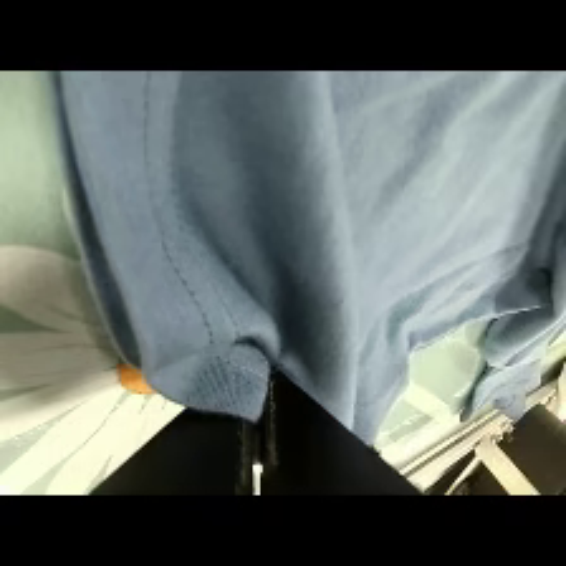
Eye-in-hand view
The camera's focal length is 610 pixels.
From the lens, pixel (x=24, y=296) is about 0.110 meters away.
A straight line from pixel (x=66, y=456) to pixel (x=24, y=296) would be 0.056 meters long.
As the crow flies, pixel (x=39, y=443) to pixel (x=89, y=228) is 0.059 meters.
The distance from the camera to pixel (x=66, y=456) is 0.150 meters.
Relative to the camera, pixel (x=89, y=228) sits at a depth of 0.109 meters.
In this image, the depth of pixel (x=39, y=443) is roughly 0.140 meters.
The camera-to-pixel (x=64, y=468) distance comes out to 0.152 meters.
